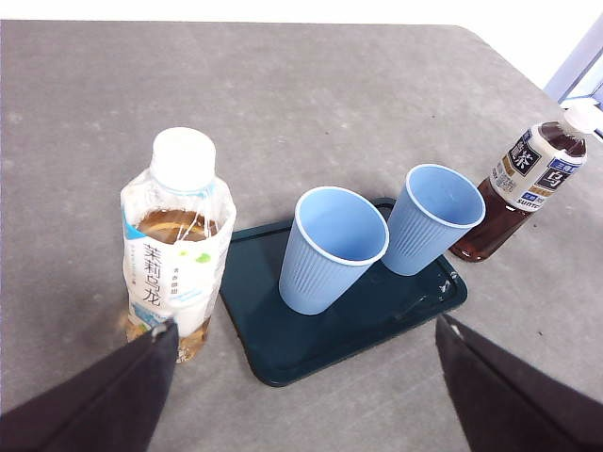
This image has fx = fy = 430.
Project the fingertip-to-white cap at pixel x=183, y=162 vector onto the approach axis: how long is it? (in cm) Number only.
Answer: 11.3
how far forward along the approach axis is the dark tea bottle at pixel x=549, y=153 relative to the finger tips
(in cm) Number only.
Answer: 32.7
Compute the lateral displacement of the dark tea bottle at pixel x=549, y=153 from the center of the fingertips. (in cm) Number only. Count right as positive.
Answer: +24.2
Say whether the arm needs to shift left or right to align with the white cap at pixel x=183, y=162.
Answer: left
